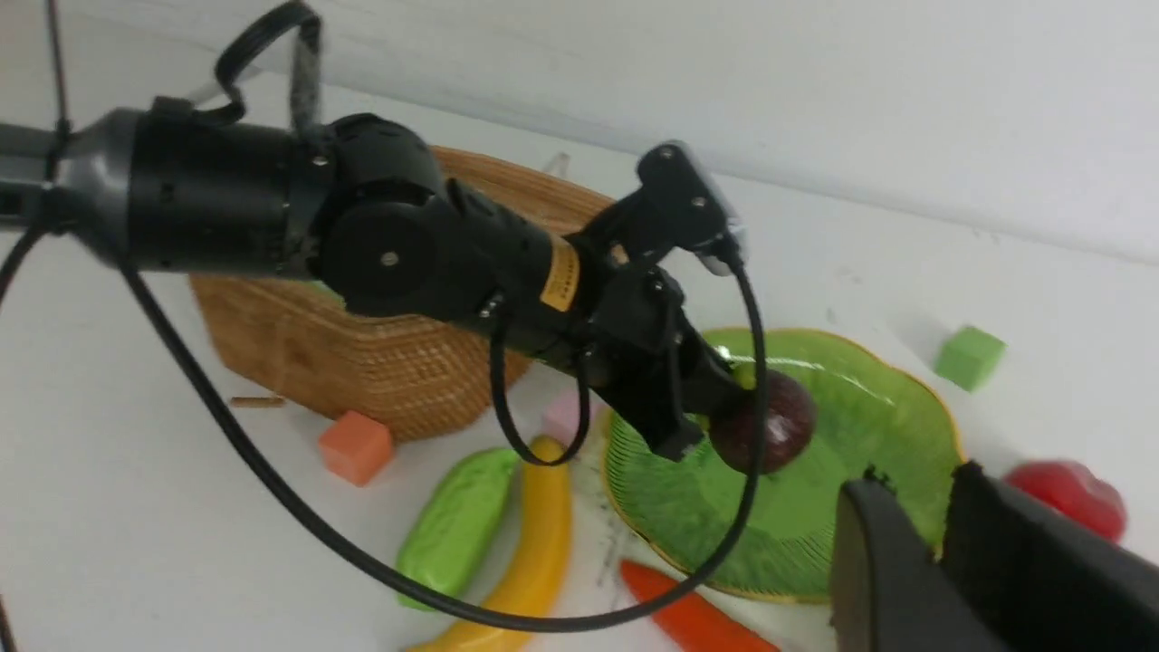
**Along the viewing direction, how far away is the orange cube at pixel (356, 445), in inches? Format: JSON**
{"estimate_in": 22.9}

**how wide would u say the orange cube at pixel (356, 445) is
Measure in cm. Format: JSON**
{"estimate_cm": 4.8}

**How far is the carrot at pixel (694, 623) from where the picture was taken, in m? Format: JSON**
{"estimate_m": 0.483}

